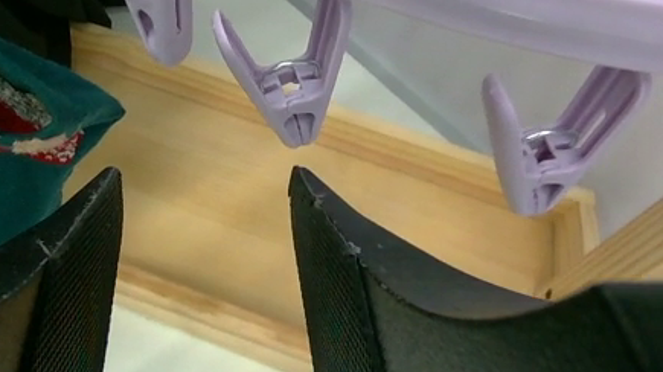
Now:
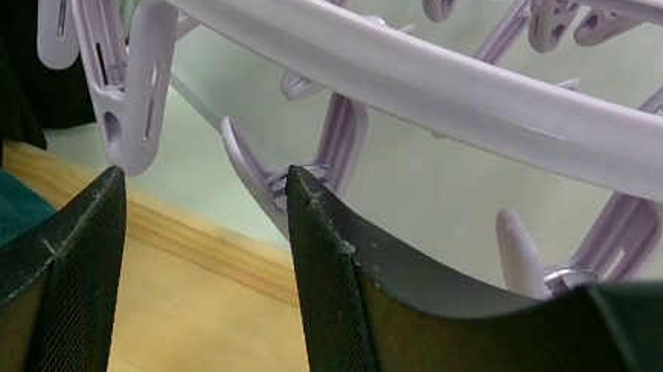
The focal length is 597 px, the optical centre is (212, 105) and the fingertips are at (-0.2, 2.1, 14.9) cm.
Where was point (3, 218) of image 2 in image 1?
[59, 109]
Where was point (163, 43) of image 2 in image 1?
out of view
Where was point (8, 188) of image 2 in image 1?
[62, 81]
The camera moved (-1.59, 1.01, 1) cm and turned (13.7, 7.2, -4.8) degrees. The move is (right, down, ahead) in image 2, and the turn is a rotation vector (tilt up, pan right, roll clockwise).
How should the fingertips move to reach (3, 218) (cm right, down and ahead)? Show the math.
Same point in image 1: (59, 109)
Lens distortion: small
With the camera's turn undone = (59, 109) rotated by (-13.7, -7.2, 4.8) degrees = (-36, 241)
Parallax in x = -36 - 3 = -39 px
Pixels from centre = -36 - 212 = -248 px
Depth = (focal length * move right - pixels from centre * move ahead) / parallax = (597 * (-1.59) - (-248) * 1) / (-39) = (-949.23 - (-248)) / (-39) = -701.23 / (-39) = 18.0 cm
Right of the camera = (x - centre x) * depth / focal length = (3 - 212) * 18.0 / 597 = -6.3 cm
Down from the camera = (y - centre y) * depth / focal length = (218 - 105) * 18.0 / 597 = 3.4 cm
From the fingertips = (right, down, depth) - fingertips = (-6.3, 3.4, 18.0) - (-0.2, 2.1, 14.9) = (-6.1, 1.3, 3.1) cm
Between the fingers? no
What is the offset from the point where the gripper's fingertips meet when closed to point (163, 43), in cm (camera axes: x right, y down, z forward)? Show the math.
Same point in image 1: out of view, so can't triangulate
Estimated depth: about 17.0 cm
Right of the camera = (x - centre x) * depth / focal length = (163 - 212) * 17.0 / 597 = -1.4 cm
Down from the camera = (y - centre y) * depth / focal length = (43 - 105) * 17.0 / 597 = -1.8 cm
From the fingertips = (right, down, depth) - fingertips = (-1.4, -1.8, 17.0) - (-0.2, 2.1, 14.9) = (-1.2, -3.9, 2.1) cm
Between the fingers? no
